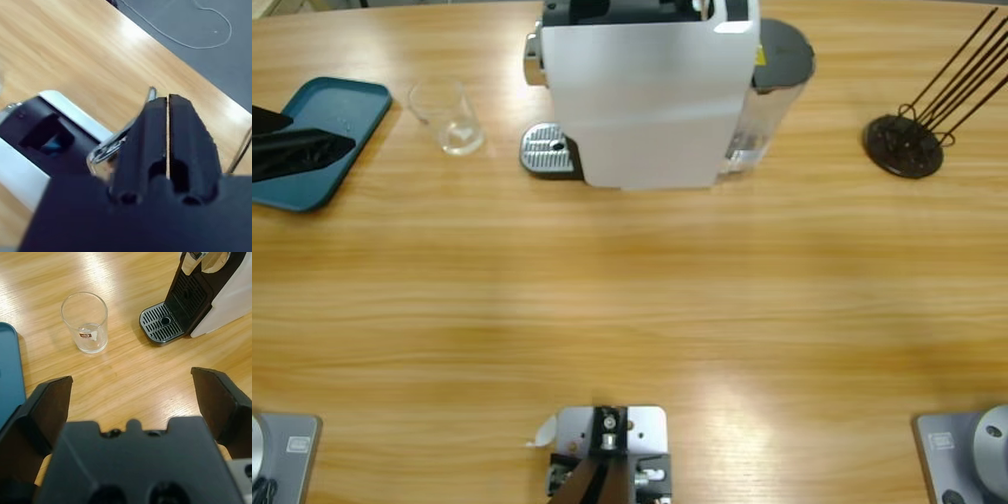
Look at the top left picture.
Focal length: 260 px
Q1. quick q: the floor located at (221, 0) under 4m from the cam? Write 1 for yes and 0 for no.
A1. 1

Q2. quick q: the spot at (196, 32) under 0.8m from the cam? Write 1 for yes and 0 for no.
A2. 0

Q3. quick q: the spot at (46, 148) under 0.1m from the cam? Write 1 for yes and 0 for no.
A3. 0

